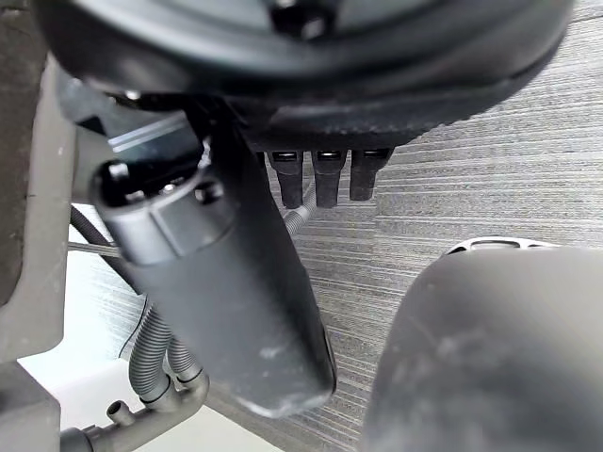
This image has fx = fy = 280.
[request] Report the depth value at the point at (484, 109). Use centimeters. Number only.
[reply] 6.0
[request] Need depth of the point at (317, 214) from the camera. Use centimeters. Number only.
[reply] 76.3
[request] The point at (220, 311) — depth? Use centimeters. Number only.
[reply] 6.3
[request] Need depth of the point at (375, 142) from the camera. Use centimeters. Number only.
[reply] 9.4
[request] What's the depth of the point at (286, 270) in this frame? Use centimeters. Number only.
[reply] 7.3
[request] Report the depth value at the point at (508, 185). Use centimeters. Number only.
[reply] 54.5
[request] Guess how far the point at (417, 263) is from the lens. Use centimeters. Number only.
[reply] 62.7
